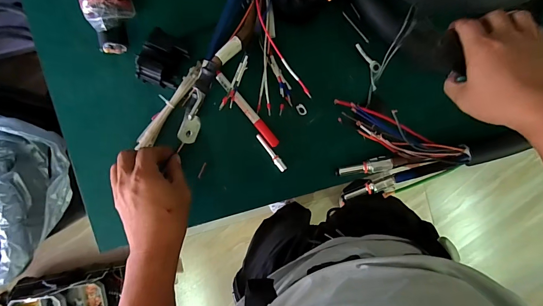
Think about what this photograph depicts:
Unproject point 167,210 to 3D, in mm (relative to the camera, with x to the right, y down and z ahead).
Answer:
(-109, 60, 335)

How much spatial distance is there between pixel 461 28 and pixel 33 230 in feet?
2.914

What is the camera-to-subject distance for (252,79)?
40.0 cm

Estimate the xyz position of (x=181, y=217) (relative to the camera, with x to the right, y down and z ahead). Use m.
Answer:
(-0.098, 0.070, 0.348)

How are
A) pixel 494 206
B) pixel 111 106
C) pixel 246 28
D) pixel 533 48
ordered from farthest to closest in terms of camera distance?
pixel 494 206, pixel 111 106, pixel 246 28, pixel 533 48

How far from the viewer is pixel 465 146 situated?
0.405 meters

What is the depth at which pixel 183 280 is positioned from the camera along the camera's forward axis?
1.235 metres

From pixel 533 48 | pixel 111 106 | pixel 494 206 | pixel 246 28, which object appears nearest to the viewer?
pixel 533 48

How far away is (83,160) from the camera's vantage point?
0.402 meters

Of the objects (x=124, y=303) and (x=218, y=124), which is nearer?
(x=124, y=303)

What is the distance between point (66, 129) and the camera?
400mm

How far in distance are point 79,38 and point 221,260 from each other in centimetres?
103.6

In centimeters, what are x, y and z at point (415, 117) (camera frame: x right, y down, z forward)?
(19.6, -4.8, 43.4)

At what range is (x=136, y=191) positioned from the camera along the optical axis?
1.082 feet

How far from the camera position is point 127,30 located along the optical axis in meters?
0.380

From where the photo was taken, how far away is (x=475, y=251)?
1.416 meters

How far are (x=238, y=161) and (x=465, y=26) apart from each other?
296 mm

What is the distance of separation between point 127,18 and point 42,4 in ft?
0.346

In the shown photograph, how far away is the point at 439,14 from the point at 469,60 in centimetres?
8.3

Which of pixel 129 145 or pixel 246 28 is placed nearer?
pixel 246 28

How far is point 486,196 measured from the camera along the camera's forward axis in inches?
51.23

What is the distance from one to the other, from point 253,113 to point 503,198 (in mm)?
1271
